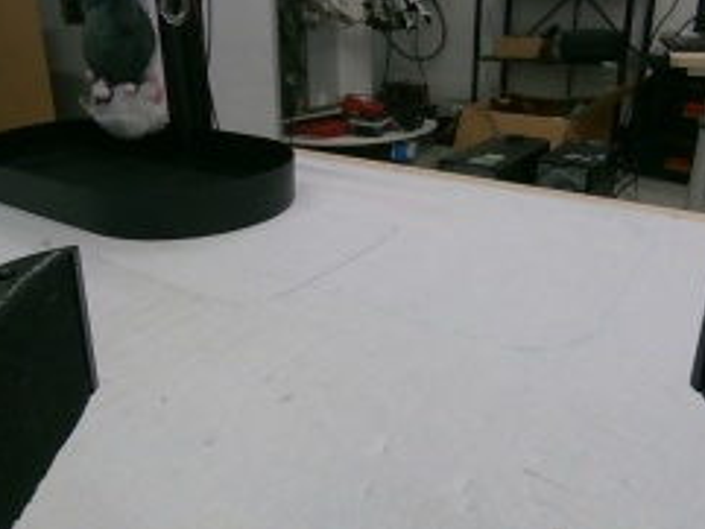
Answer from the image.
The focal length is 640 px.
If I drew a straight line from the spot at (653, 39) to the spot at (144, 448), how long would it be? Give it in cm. 318.9
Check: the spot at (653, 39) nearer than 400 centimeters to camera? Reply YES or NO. YES
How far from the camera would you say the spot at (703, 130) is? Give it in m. 1.629
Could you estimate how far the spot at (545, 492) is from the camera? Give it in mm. 186
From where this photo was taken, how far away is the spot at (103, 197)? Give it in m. 0.369
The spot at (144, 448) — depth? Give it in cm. 20.3
